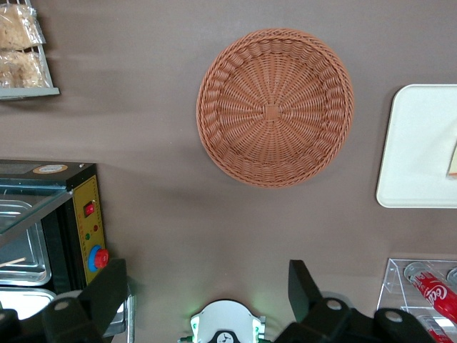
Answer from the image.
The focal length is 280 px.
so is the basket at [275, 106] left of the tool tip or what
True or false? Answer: False.
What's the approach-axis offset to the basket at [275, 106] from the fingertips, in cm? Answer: Looks like 41.8 centimeters.
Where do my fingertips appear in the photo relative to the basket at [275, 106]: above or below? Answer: In the photo, the fingertips are below the basket at [275, 106].
